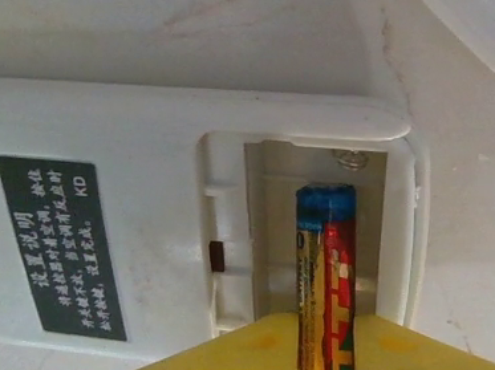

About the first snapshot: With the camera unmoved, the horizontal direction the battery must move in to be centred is left.
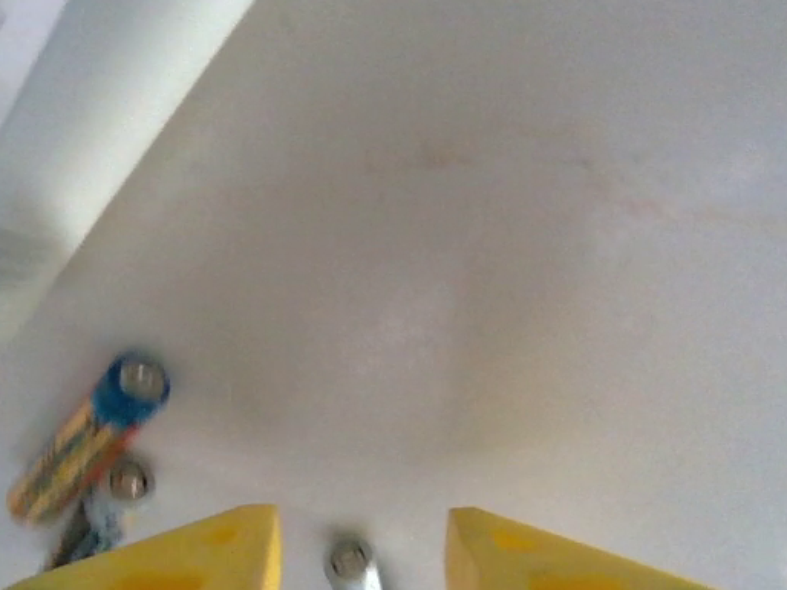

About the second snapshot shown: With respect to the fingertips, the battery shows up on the left side of the frame.
